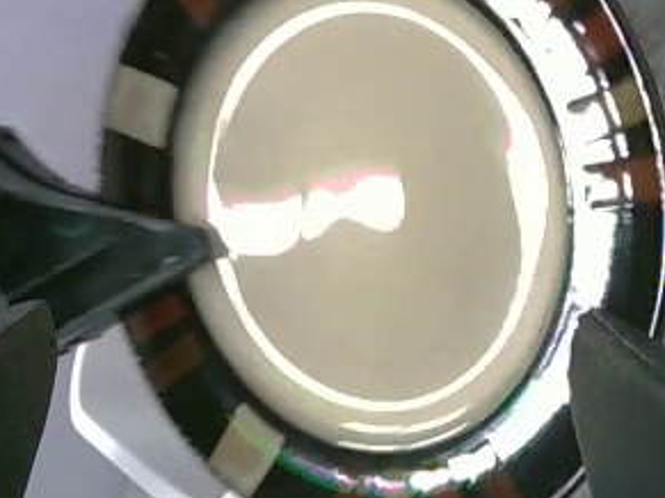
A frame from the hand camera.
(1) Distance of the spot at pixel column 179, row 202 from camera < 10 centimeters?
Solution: no
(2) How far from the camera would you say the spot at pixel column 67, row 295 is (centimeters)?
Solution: 35.2 centimeters
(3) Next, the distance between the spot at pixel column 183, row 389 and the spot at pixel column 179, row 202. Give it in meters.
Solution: 0.073 meters
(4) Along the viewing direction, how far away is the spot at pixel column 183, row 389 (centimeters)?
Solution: 34.9 centimeters
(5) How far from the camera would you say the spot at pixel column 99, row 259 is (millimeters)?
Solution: 350 millimeters
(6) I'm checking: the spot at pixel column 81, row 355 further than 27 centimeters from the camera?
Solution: yes
